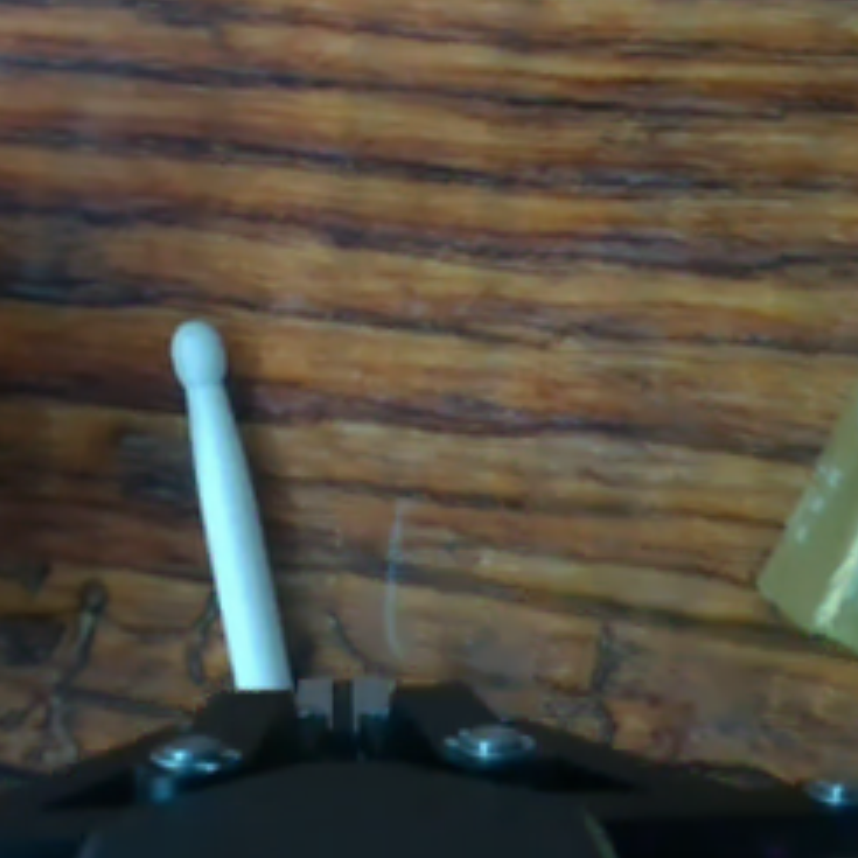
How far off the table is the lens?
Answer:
The camera is at 16.5 in.
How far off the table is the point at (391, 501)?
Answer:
It's 0.0 in up.
